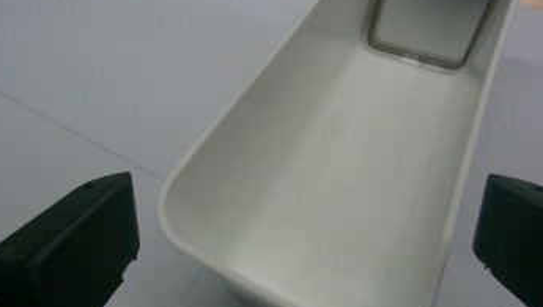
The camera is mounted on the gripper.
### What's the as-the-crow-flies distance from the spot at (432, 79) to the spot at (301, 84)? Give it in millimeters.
123 millimetres

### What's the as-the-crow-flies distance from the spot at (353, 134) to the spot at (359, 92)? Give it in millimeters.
42 millimetres

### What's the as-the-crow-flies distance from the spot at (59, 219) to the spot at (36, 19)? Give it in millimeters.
407 millimetres

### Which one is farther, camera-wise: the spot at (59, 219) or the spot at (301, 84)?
The spot at (301, 84)

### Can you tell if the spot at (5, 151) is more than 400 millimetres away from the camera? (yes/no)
No

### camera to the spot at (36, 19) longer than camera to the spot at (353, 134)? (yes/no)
Yes

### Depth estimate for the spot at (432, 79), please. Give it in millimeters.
273 millimetres

